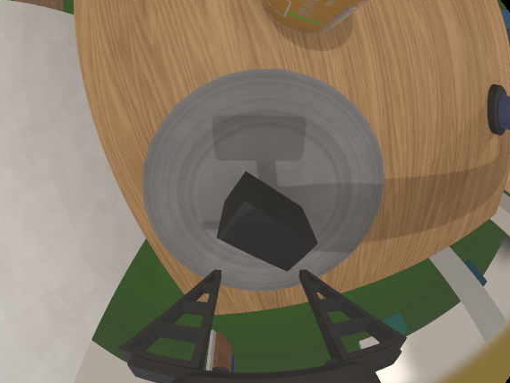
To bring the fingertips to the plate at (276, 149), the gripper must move two centimetres right, eight centimetres up and six centimetres forward.
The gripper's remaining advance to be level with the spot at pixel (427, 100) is four centimetres.
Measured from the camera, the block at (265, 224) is fourteen centimetres away.
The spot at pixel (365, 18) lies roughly twenty-four centimetres from the fingertips.
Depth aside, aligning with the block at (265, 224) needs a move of zero centimetres right and three centimetres up.
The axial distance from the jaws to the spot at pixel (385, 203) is eight centimetres.
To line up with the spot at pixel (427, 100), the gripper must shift right.
